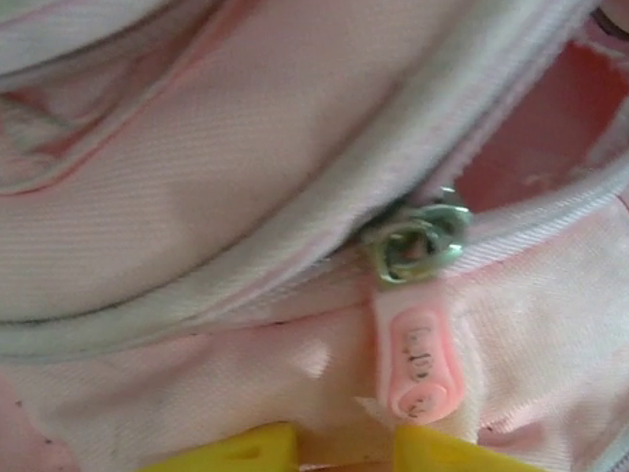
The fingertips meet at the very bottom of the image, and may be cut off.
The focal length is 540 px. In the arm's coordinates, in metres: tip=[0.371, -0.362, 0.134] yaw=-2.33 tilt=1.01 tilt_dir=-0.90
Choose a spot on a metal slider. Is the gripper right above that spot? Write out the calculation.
Metal slider: pixel (419, 246)
Where the gripper would land: (346, 453)
Gap right in the picture: about 0.002 m
Gap up in the picture: about 0.023 m
Picture right, in the arm's axes = (cos(yaw), sin(yaw)) = (cos(-2.33), sin(-2.33)) = (-0.688, -0.725)
Picture up, in the arm's axes = (-sin(yaw), cos(yaw)) = (0.725, -0.688)
Move = gap right * picture right + gap up * picture up = 0.002 * (-0.688, -0.725) + 0.023 * (0.725, -0.688) = (0.015, -0.017) m
Target = tip + move = (0.371, -0.362) + (0.015, -0.017) = (0.386, -0.379) m
Length of the move = sqrt(0.015^2 + (-0.017)^2) = 0.023 m
Lined up (within 0.02 m)? 0.023 >= 0.02, so no
